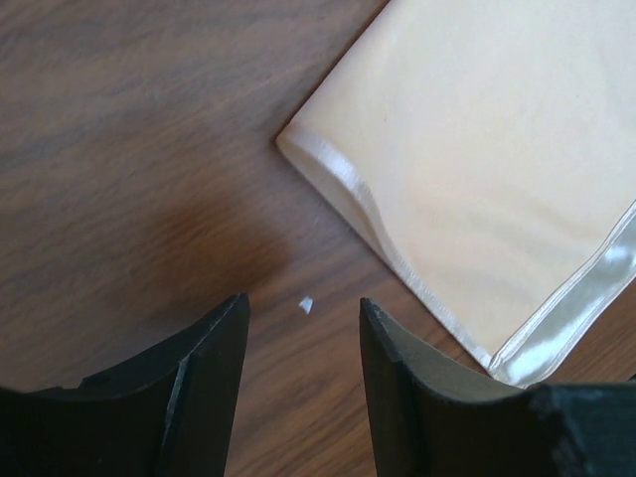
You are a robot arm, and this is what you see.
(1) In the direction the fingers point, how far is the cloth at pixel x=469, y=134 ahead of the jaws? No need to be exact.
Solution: 0.10 m
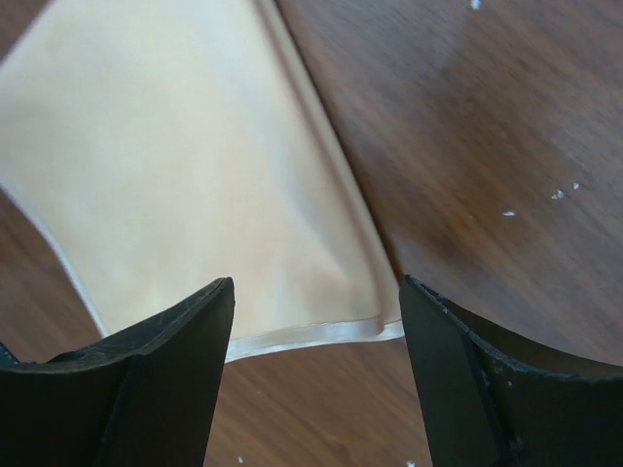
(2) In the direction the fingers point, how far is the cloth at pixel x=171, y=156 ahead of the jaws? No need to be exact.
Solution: 0.11 m
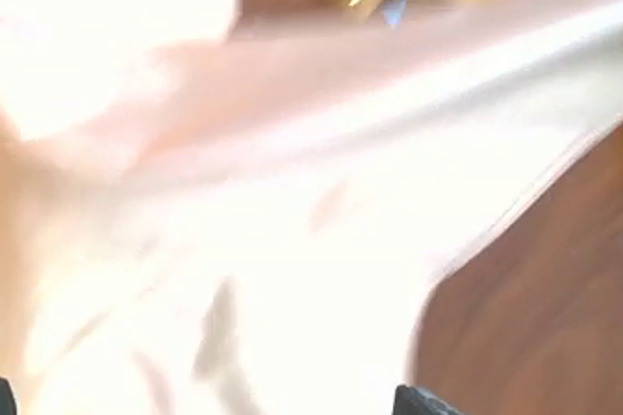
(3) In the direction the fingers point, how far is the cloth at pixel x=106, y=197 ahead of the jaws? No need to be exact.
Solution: 0.22 m
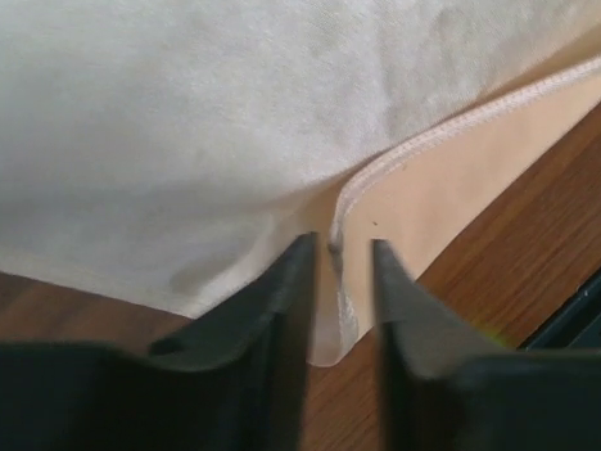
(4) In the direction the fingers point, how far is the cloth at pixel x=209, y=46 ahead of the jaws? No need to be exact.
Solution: 0.05 m
